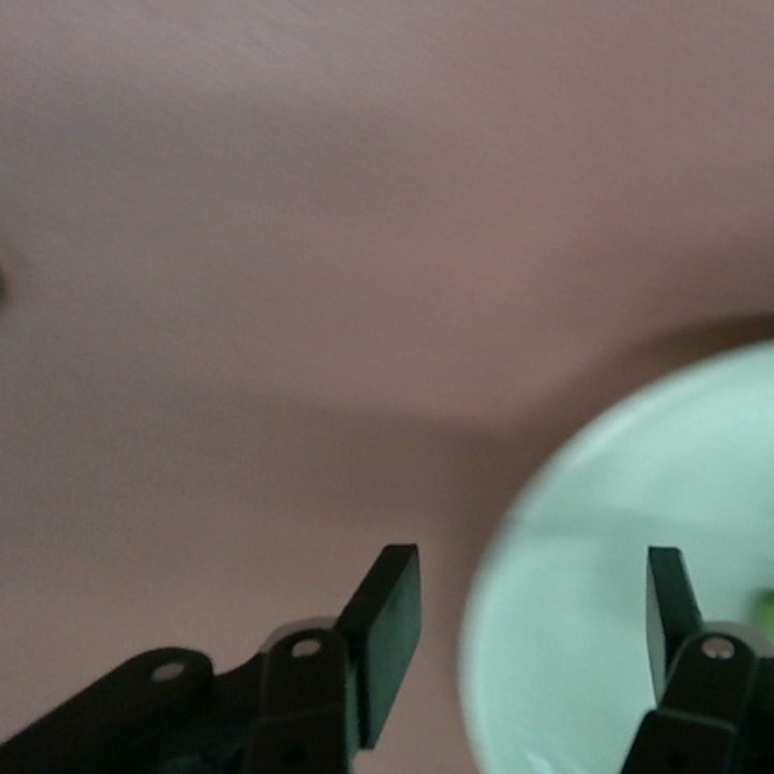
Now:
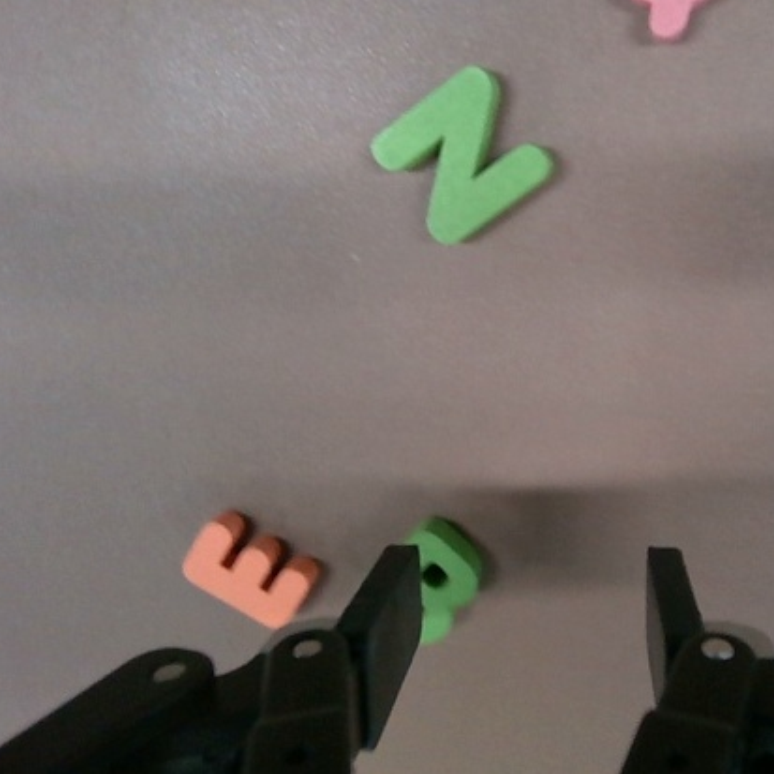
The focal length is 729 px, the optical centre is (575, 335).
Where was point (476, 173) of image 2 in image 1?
out of view
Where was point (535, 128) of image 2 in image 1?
out of view
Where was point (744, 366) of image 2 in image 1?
[253, 135]
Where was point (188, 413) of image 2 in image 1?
out of view
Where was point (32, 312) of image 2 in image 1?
out of view
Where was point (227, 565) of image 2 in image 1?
out of view
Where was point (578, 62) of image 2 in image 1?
out of view
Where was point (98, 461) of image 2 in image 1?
out of view
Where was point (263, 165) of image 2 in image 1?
out of view
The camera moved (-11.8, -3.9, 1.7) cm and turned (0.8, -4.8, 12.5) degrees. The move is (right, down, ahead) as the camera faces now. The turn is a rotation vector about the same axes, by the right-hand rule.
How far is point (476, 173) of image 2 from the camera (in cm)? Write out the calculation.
In image 1: out of view, so can't triangulate
Depth: about 16.4 cm
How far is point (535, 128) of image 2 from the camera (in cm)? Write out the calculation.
In image 1: out of view, so can't triangulate
Depth: about 16.7 cm
